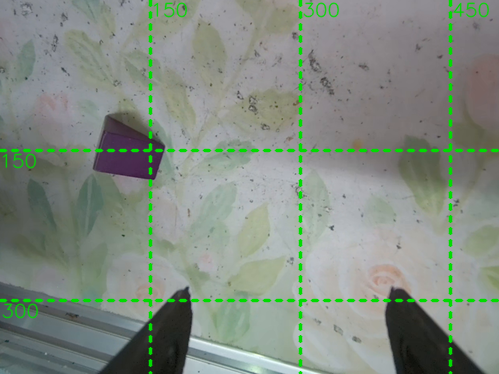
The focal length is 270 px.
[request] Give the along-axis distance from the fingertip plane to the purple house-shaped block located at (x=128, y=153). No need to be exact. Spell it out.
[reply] Twelve centimetres.
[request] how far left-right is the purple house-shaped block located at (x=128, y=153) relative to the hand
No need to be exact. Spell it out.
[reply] Twelve centimetres to the left.
